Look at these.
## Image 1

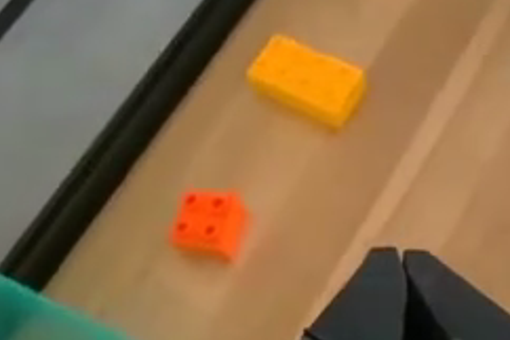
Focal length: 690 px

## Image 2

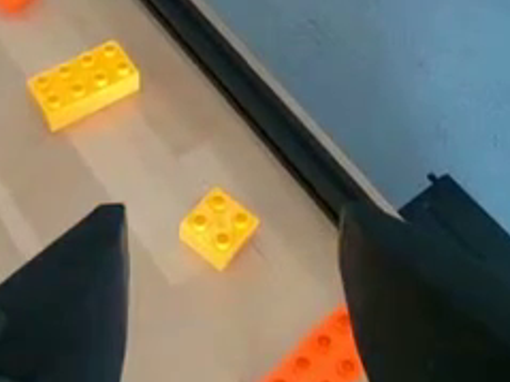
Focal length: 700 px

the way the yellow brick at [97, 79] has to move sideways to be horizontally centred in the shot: right.
